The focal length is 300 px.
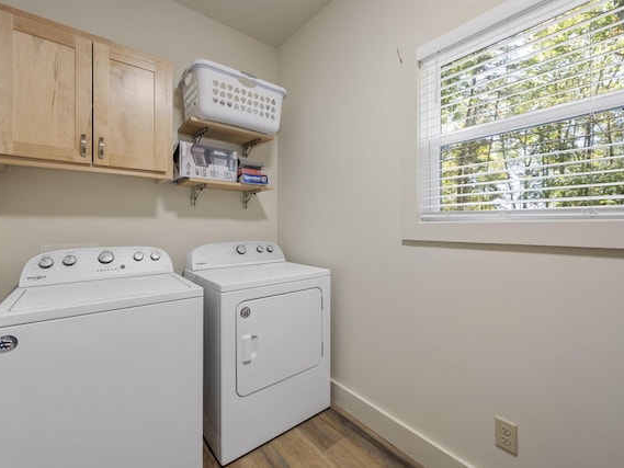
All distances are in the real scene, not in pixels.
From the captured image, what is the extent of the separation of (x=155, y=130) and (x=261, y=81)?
2.28ft

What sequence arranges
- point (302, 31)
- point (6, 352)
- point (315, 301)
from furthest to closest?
point (302, 31) → point (315, 301) → point (6, 352)

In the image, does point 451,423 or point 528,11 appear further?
point 451,423

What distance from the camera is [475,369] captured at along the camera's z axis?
4.14 ft

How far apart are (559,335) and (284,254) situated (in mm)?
1687

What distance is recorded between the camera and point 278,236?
2.44m

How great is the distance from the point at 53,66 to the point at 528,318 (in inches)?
88.4

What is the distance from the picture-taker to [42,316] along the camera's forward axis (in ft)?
3.15

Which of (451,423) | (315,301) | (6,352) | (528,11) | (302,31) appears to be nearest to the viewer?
(6,352)

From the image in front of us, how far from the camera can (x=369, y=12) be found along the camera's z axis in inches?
65.3

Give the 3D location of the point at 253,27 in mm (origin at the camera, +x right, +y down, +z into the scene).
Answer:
(-423, -1497, 2156)

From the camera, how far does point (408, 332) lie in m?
1.50

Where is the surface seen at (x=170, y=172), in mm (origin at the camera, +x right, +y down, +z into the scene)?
(-787, -341, 1647)

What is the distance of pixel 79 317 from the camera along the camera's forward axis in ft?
3.33

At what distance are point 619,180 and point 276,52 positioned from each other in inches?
92.2

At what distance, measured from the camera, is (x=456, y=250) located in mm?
1312

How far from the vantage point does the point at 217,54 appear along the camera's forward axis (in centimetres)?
210

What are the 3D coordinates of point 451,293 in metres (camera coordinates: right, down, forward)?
(0.62, 0.26, 1.33)

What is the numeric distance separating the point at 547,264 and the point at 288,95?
1.98 meters

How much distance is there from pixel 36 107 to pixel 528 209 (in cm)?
208

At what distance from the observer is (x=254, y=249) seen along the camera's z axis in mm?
2102

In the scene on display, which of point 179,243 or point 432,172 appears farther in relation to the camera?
point 179,243
